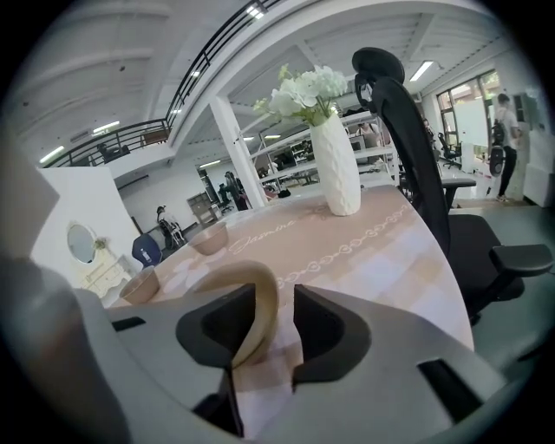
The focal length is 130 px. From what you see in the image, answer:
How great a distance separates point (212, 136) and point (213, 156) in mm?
1442

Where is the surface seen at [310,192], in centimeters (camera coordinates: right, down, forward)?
(52.0, -40.5, 188.2)

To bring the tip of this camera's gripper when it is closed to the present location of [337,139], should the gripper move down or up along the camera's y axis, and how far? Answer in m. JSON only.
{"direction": "up", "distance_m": 0.190}

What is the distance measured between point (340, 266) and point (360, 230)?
3.32 inches

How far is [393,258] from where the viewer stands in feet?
0.399

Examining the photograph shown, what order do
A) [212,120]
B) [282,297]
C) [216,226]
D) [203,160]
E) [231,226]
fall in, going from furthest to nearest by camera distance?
[203,160] > [212,120] > [231,226] > [216,226] > [282,297]

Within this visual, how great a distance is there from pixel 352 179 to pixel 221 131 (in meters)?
2.398

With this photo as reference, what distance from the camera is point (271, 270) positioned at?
191 millimetres

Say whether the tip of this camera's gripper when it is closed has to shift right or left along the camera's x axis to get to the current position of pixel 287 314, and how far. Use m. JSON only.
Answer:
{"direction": "right", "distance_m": 0.019}

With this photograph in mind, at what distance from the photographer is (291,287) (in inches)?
5.92

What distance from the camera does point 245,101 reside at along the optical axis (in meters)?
2.415

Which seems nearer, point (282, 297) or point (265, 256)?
point (282, 297)

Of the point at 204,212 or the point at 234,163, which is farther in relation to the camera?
the point at 204,212

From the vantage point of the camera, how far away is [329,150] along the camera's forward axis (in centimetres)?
19.8

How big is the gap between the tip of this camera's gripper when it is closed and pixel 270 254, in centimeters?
12.3

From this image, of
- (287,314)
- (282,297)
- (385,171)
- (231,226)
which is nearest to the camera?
(287,314)

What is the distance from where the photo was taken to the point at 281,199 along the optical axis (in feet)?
7.047

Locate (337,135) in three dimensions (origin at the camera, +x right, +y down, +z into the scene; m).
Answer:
(0.105, -0.143, 0.187)

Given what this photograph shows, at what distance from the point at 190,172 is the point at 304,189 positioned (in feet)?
15.494

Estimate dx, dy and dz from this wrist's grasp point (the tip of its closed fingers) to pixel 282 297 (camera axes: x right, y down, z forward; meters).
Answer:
(0.015, 0.038, 0.036)

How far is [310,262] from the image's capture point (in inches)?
7.00

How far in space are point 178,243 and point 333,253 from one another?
412.3 centimetres

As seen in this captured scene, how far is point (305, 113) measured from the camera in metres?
0.174

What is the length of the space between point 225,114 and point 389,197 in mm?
2456

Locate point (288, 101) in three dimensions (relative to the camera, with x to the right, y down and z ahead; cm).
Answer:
(1.8, -17.0, 15.0)

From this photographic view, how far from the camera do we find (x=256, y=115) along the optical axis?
3110 mm

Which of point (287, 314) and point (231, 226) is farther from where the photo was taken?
point (231, 226)
